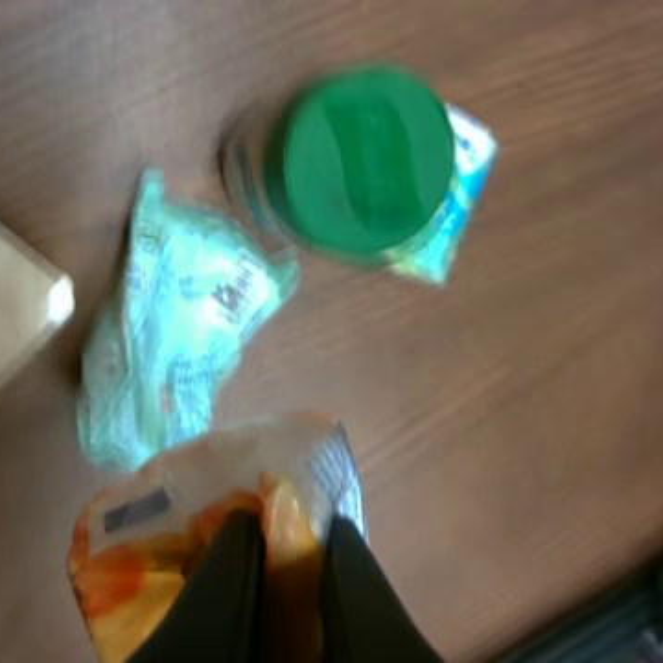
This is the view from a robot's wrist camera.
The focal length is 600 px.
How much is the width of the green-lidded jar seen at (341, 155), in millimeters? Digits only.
63
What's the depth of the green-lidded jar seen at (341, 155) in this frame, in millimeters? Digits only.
197
